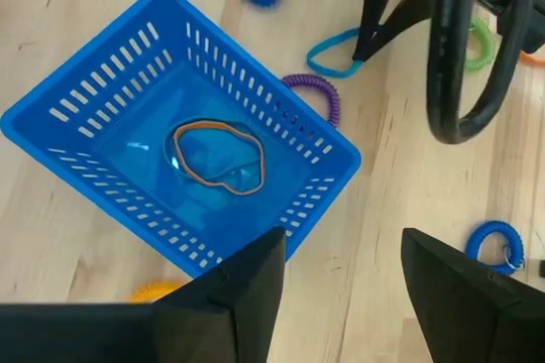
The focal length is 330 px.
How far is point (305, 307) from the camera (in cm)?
23.7
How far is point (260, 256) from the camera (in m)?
0.079
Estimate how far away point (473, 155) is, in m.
0.288
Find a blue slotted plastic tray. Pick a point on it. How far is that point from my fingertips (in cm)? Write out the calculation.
Where the fingertips would meet: pixel (351, 238), depth ≈ 10.9 cm
Blue slotted plastic tray: pixel (161, 74), depth ≈ 22.3 cm
Forward = object depth - fingertip depth = 22.3 - 10.9 = 11.4 cm
Right of the fingertips ≈ -11.9 cm
Down from the fingertips ≈ -9.3 cm
Distance = √(forward² + right² + down²) = √(11.4² + (-11.9)² + (-9.3)²) = 18.9 cm
